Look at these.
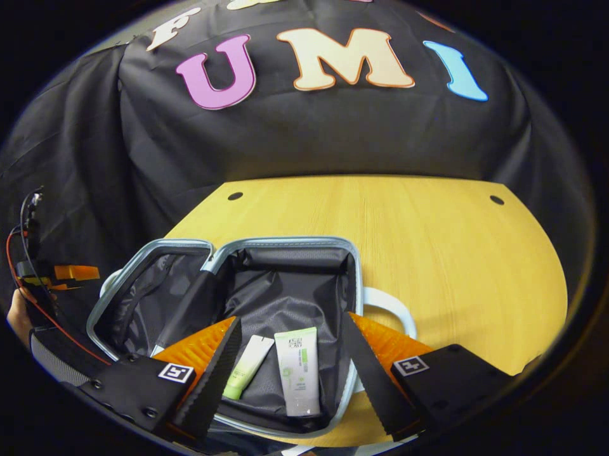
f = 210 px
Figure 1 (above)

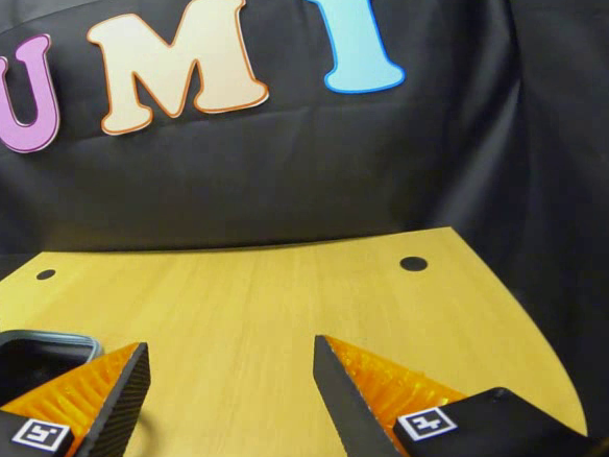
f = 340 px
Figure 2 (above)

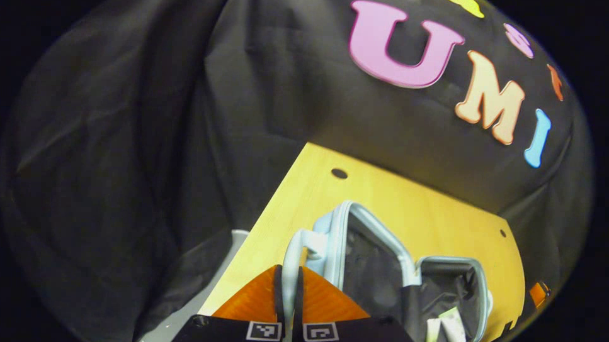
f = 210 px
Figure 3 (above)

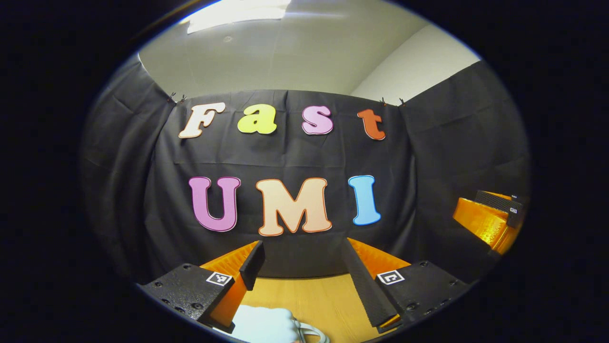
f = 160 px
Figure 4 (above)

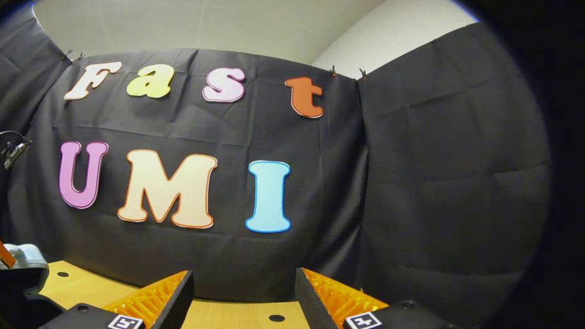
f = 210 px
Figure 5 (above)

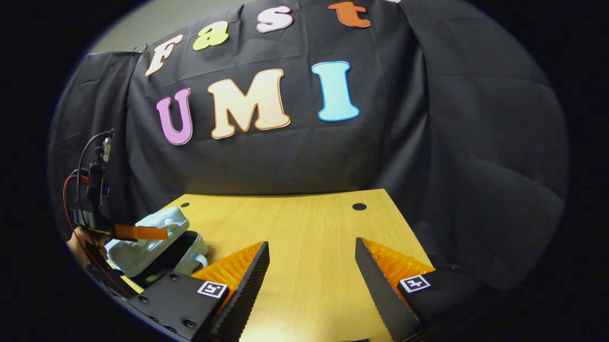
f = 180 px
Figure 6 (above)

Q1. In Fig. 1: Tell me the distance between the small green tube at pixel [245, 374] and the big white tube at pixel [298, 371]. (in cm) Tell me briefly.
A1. Best guess: 7.2cm.

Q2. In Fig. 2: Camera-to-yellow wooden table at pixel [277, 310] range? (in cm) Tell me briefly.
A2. Approximately 52.0cm.

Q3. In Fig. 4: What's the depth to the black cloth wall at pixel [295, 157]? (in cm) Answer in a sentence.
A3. The depth is 74.4cm.

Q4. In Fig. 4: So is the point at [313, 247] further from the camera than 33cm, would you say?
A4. yes

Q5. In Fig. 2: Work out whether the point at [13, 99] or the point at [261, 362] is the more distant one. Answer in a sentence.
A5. The point at [13, 99], it's more distant.

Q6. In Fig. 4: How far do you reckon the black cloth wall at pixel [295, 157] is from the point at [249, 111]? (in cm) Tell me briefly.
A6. Best guess: 43.3cm.

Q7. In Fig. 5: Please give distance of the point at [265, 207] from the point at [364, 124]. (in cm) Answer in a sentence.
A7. I'd say 74.2cm.

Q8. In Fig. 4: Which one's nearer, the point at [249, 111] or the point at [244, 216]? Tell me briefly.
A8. Closer: the point at [244, 216]

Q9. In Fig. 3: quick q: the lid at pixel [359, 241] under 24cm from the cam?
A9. no

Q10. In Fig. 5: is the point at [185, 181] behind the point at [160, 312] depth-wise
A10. yes

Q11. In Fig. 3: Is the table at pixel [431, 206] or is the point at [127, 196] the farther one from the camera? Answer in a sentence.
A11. The more distant is the table at pixel [431, 206].

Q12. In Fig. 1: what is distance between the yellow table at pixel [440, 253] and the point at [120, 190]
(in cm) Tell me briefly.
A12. Somewhere around 108.7cm.

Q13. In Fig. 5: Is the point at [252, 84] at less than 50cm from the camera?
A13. no

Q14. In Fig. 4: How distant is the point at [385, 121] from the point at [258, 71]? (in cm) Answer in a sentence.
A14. I get 187.3cm.

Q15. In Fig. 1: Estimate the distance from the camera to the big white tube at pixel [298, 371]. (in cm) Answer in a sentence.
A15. The big white tube at pixel [298, 371] sits about 19.2cm away.

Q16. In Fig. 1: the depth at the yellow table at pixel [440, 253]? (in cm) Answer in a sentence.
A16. That's 30.3cm.

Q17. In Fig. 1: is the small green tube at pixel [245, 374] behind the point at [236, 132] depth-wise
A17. no

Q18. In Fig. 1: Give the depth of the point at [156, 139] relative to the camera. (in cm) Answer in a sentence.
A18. The point at [156, 139] sits about 55.0cm away.

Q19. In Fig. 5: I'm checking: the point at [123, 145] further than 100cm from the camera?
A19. no

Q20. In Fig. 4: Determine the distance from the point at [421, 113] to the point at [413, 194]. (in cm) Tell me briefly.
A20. Roughly 73.0cm in a straight line.

